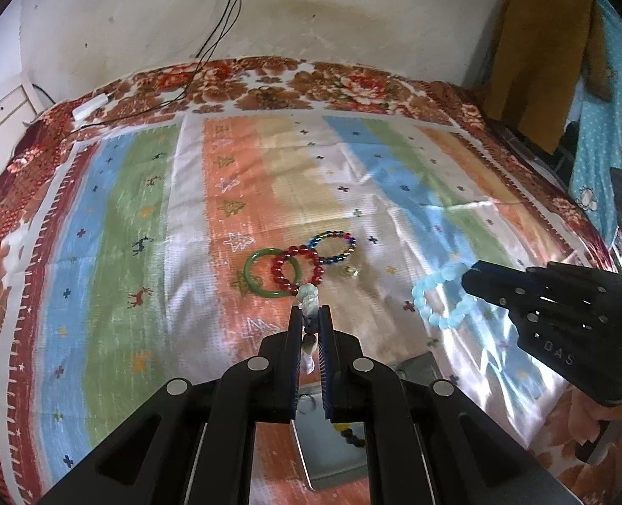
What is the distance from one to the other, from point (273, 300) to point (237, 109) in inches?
22.18

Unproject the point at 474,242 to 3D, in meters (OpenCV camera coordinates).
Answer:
(0.306, -0.018, 0.419)

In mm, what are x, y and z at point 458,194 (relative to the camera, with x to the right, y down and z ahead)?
(338, -133, 519)

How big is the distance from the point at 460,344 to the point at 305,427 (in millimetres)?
220

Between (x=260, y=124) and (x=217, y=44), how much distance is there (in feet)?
1.603

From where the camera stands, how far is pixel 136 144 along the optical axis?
462 millimetres

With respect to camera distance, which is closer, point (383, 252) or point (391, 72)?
point (383, 252)

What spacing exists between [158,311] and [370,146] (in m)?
0.555

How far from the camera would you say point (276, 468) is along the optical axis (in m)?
0.179

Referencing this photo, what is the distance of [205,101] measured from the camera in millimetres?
614

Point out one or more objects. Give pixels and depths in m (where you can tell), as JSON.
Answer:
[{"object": "metal jewelry tray", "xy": [330, 438], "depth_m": 0.206}, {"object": "floral blanket", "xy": [305, 87], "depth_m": 0.738}, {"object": "small gold ring", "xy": [350, 271]}, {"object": "striped cloth", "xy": [157, 269], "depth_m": 0.292}, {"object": "red bead bracelet", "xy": [296, 269]}, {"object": "green bangle", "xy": [262, 277]}]

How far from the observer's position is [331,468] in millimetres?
185

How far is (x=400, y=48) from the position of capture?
2.665 ft

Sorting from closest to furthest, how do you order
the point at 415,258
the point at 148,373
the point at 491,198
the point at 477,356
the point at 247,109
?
the point at 148,373, the point at 477,356, the point at 415,258, the point at 491,198, the point at 247,109

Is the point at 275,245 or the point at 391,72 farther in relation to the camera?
the point at 391,72

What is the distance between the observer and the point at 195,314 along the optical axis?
0.268 metres

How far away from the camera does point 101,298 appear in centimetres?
24.9

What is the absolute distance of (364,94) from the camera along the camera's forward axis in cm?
78.3
